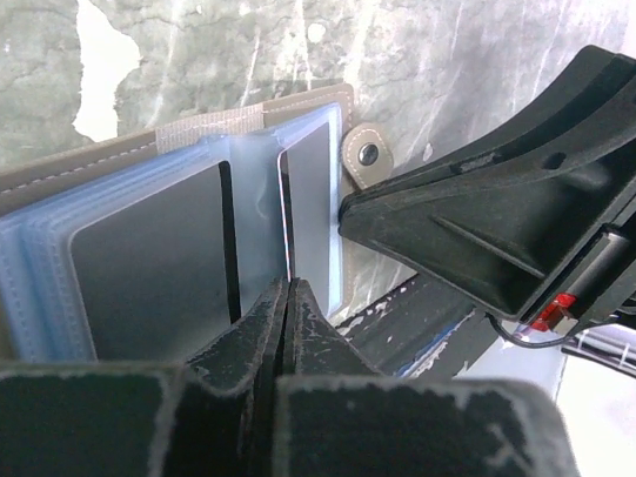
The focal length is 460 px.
Prompt: How much greater is the camera distance to the spot at [343, 313] than to the spot at [535, 125]?
A: 0.05m B: 0.03m
Response: A

Prompt: Which one is more in the foreground, the spot at [521, 235] or the spot at [9, 210]?
A: the spot at [521, 235] B: the spot at [9, 210]
Response: B

Prompt: From this vantage point, how far off is the spot at [26, 330]?
A: 0.01m B: 0.02m C: 0.10m D: 0.05m
Response: C

Prompt: How far into the scene is the spot at [337, 476], counting from the camera?
A: 0.05m B: 0.10m C: 0.03m D: 0.17m
Response: C

Prompt: Let me know the depth of the spot at [58, 267].
A: 0.05m B: 0.09m
Response: B

